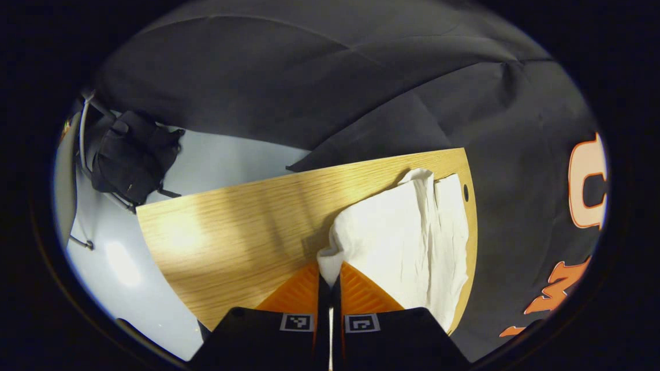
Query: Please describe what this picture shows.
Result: A fisheye view from a gripper with orange fingers shows a white cloth on a wooden surface, with black fabric behind it and a black bag-like object on the left.
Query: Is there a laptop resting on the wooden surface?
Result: No, there is not.
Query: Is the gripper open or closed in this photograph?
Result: The gripper appears to be closed, with its fingers gripping part of the white cloth.
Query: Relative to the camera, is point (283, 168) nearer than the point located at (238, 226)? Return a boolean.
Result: False
